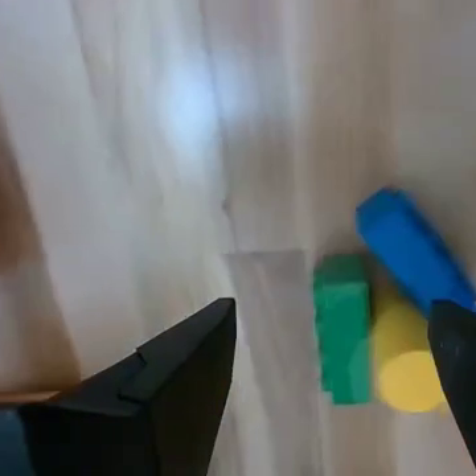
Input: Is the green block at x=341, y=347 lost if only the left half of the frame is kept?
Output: yes
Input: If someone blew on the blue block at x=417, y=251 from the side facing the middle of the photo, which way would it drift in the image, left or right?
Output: right
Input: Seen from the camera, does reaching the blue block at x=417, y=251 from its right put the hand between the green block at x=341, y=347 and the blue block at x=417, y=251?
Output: no
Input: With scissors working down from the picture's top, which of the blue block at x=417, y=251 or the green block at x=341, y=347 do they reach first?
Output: the blue block
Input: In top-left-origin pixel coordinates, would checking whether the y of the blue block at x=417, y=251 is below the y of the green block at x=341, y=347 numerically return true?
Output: yes
